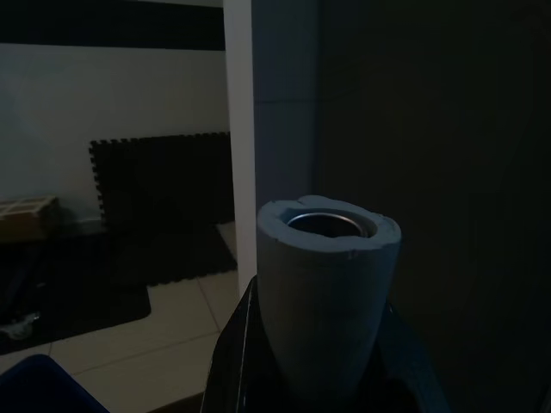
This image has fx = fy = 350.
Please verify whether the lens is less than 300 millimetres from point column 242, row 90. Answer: no
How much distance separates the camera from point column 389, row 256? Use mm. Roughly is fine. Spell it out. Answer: sixty-one millimetres
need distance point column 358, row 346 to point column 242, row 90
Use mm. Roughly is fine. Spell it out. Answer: six hundred seventy-eight millimetres
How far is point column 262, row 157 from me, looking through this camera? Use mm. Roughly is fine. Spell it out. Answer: six hundred eighty-three millimetres
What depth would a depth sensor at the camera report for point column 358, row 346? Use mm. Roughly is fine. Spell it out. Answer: sixty-two millimetres
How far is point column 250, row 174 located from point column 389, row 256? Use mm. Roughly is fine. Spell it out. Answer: six hundred fifty-six millimetres
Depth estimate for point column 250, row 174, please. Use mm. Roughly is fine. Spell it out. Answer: seven hundred ten millimetres
